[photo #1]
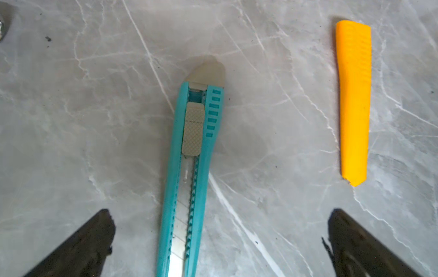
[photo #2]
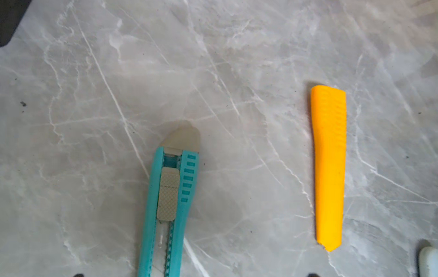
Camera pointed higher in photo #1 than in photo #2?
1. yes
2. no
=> 2.
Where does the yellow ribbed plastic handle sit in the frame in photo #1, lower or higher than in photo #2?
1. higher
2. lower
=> 1.
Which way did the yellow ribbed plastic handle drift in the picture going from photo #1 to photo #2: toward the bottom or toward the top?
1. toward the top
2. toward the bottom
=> 2.
